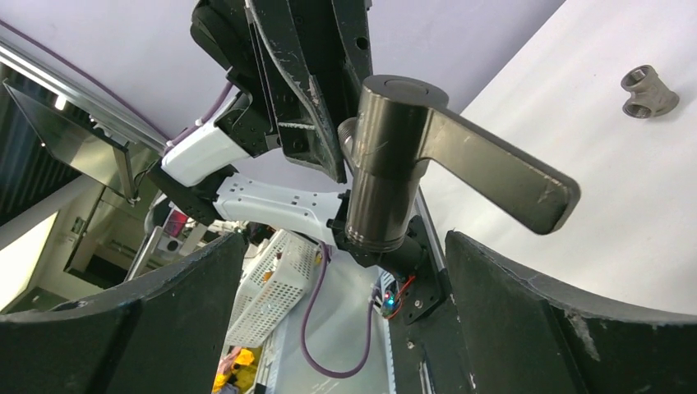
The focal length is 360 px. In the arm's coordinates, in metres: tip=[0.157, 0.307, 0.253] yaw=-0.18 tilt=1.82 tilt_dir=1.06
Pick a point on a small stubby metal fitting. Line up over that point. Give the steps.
Small stubby metal fitting: pixel (652, 102)
Spot straight below the gripper: below the picture
Gap right in the picture: about 0.185 m
Gap up in the picture: about 0.201 m
Picture right, in the arm's axes = (cos(yaw), sin(yaw)) = (cos(-0.18), sin(-0.18)) = (0.984, -0.179)
Picture up, in the arm's axes = (-sin(yaw), cos(yaw)) = (0.179, 0.984)
Move = gap right * picture right + gap up * picture up = 0.185 * (0.984, -0.179) + 0.201 * (0.179, 0.984) = (0.218, 0.165) m
Goal = tip + move = (0.157, 0.307) + (0.218, 0.165) = (0.375, 0.472) m
Length of the move = sqrt(0.218^2 + 0.165^2) = 0.273 m
Lined up already (within 0.02 m)? 0.273 >= 0.02, so no
